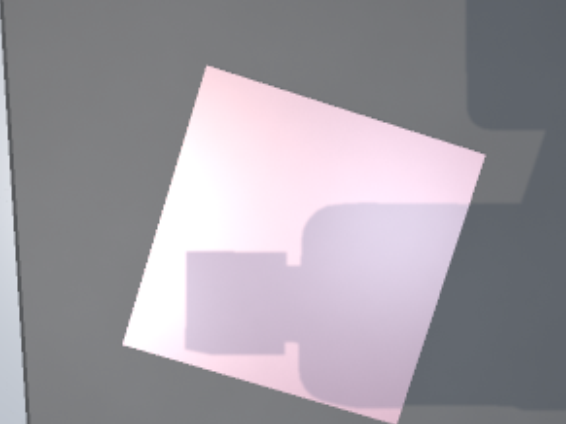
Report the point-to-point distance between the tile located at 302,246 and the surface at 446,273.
Estimated: 2.1 in.

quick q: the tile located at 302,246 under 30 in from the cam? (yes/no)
Yes

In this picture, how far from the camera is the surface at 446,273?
That's 11.8 in.

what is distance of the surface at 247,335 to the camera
Approximately 11.9 in.

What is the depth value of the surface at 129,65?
About 11.6 in.

